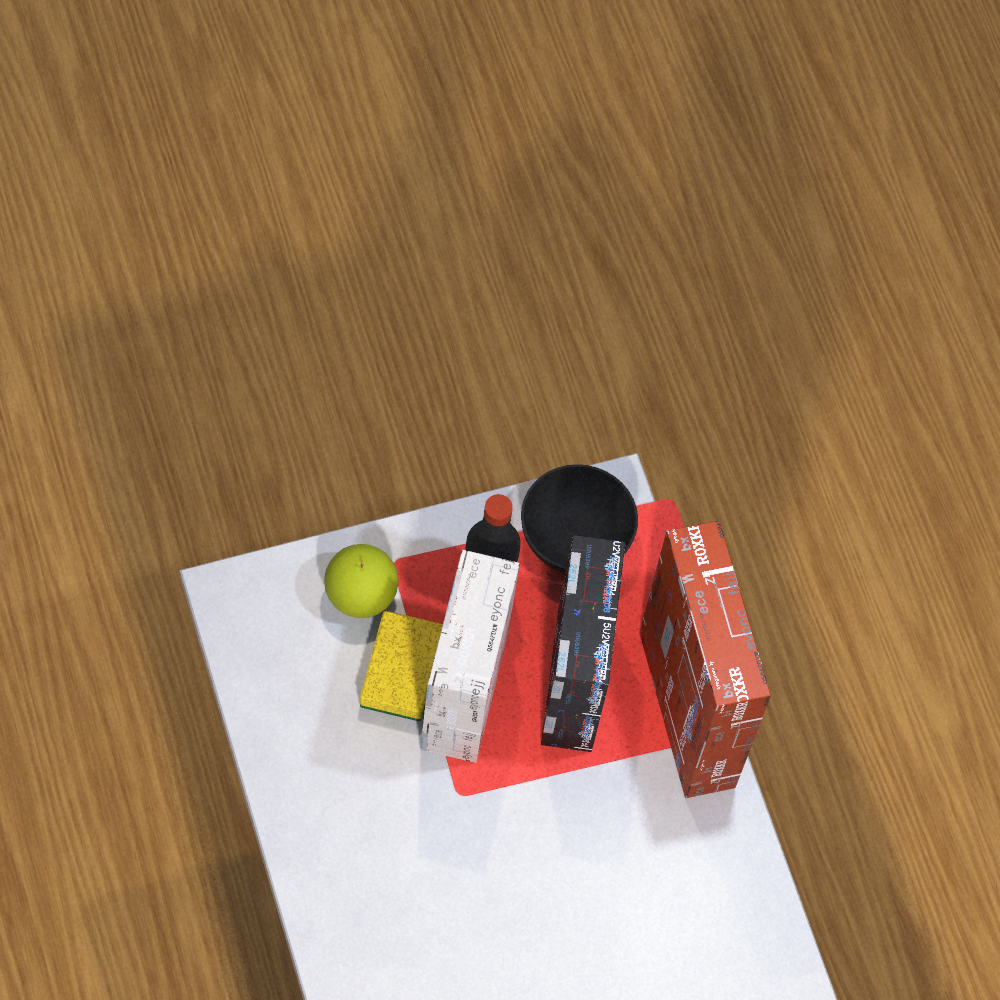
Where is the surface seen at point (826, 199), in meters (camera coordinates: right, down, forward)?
(0.474, -0.437, 4.440)

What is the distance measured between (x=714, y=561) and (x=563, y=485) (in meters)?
0.352

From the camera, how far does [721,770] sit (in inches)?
131.17

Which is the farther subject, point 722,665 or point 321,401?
point 321,401

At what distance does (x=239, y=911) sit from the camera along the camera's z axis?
12.883 feet

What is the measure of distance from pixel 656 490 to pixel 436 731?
0.969 meters

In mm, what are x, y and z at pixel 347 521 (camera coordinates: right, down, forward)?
(-208, 29, 4172)

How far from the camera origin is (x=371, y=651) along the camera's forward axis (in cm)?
344.5

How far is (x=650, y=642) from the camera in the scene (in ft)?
11.216

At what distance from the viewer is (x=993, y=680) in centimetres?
413.1

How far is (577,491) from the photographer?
352.3 cm

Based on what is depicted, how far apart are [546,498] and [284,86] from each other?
46.64 inches

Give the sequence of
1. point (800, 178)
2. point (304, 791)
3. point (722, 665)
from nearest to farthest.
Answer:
point (722, 665)
point (304, 791)
point (800, 178)

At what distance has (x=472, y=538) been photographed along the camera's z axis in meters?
3.341

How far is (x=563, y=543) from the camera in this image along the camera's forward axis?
3.511 meters

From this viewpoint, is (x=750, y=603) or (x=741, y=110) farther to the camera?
(x=741, y=110)

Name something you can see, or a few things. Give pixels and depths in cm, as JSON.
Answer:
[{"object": "bowl", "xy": [576, 511], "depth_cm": 352.8}, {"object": "box", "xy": [703, 659], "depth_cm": 316.2}]

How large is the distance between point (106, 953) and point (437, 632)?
2.515 feet
